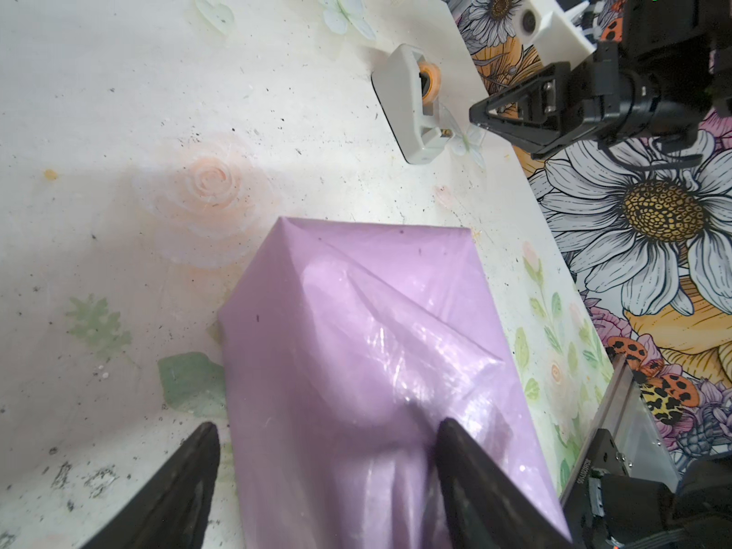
Is it the surface at (476, 485) or the surface at (260, 157) that's farther from the camera?
The surface at (260, 157).
i need the depth for the surface at (530, 64)
Report lengths in centimetres.
62 cm.
Determine the distance from the surface at (476, 485) to the surface at (260, 157). Report lengths in centimetres.
24 cm.
Tell me how far into the scene the surface at (25, 266) sits, measured from the camera. Report lengths in centimetres.
13 cm.
Can you tell me which is farther away, the surface at (441, 465) or the surface at (44, 256)?
The surface at (44, 256).
